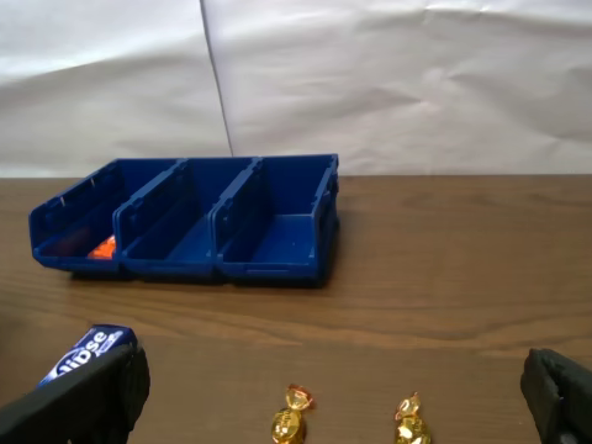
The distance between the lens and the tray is forty-nine centimetres.
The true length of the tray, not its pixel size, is thirty-one centimetres.
